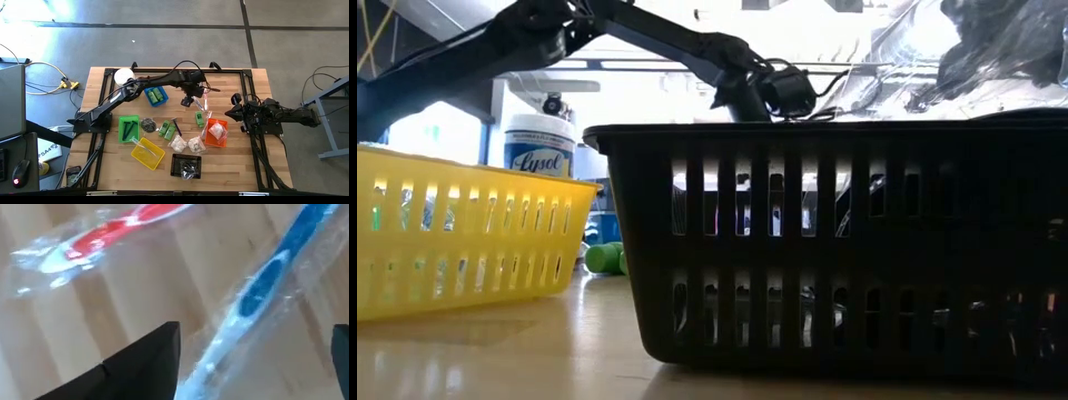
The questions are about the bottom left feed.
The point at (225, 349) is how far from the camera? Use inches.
6.0 inches

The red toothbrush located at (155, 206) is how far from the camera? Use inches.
6.2 inches

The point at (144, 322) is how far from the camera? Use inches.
6.6 inches

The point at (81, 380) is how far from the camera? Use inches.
2.8 inches

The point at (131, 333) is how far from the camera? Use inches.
6.7 inches

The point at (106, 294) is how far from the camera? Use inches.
6.9 inches

